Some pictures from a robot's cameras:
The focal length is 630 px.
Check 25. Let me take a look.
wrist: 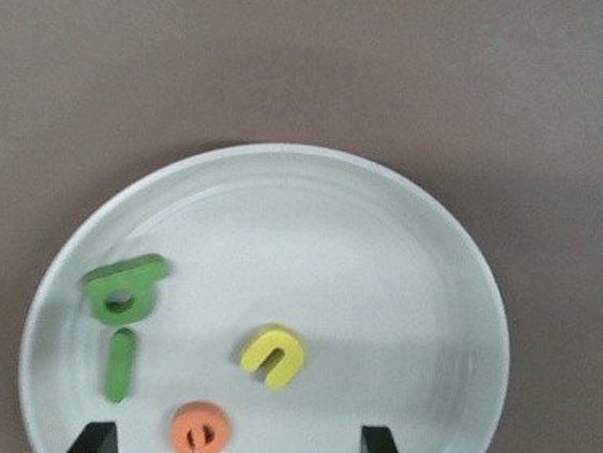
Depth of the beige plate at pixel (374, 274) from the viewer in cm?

26.4

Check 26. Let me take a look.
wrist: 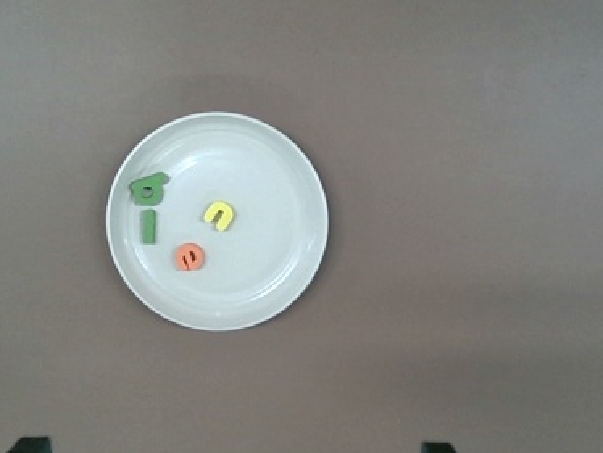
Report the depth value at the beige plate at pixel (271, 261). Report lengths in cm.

58.5

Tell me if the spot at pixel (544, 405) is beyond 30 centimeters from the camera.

yep

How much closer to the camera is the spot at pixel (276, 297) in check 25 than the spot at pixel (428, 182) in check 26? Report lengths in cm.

32.7

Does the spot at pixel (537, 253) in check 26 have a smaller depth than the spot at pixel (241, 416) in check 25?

nope

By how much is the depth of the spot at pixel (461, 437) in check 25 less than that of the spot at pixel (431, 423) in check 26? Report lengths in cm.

34.3

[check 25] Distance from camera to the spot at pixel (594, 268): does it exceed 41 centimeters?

nope

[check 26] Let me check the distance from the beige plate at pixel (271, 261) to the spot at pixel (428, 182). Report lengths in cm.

16.5

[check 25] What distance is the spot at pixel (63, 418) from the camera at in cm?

25.4

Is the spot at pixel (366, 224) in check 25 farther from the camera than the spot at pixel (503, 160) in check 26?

nope

